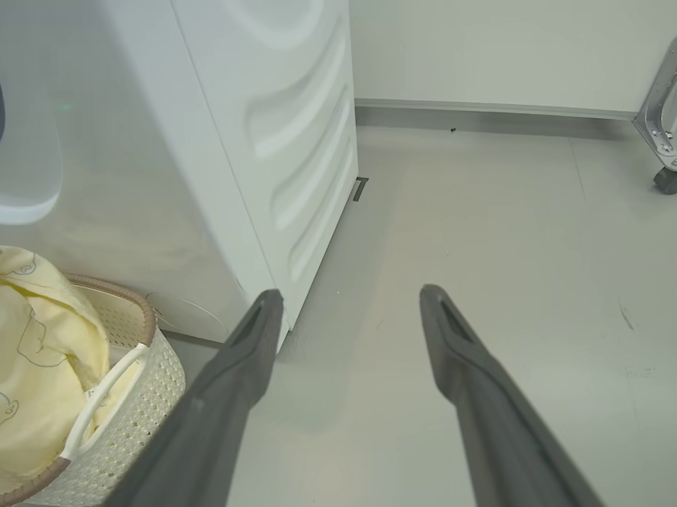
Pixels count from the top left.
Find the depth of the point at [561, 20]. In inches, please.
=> Roughly 26.0 in.
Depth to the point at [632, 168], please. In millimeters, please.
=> Roughly 719 mm.
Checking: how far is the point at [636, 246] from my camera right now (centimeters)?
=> Roughly 57.6 cm.
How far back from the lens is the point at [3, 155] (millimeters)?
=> Roughly 332 mm.
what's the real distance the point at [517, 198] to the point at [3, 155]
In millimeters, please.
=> Roughly 765 mm.
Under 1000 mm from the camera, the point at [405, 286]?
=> Yes.
